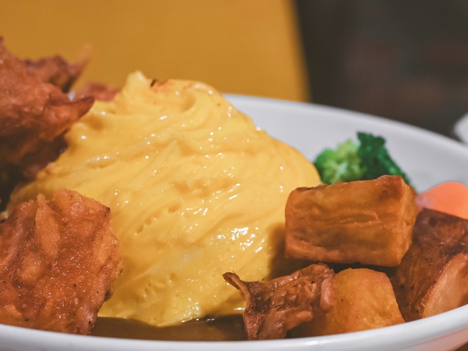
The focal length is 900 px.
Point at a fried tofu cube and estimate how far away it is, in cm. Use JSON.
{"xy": [352, 222], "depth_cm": 24.4}
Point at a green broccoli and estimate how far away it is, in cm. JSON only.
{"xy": [357, 161], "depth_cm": 30.9}
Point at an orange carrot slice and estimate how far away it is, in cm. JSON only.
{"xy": [462, 209], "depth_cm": 29.5}
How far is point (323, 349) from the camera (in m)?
0.200
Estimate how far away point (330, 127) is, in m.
0.353
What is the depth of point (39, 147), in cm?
27.1
